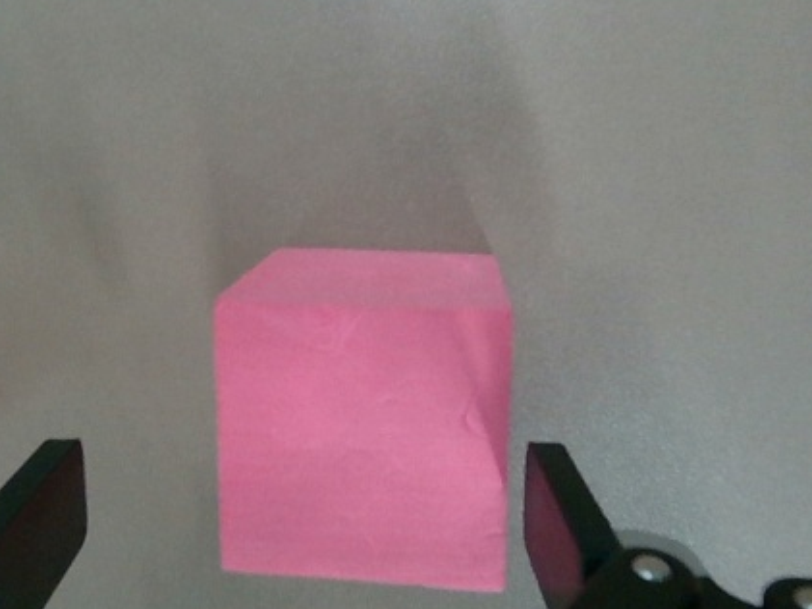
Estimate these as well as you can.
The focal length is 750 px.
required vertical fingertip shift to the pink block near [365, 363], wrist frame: Up by 3.2 cm
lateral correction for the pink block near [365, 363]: Right
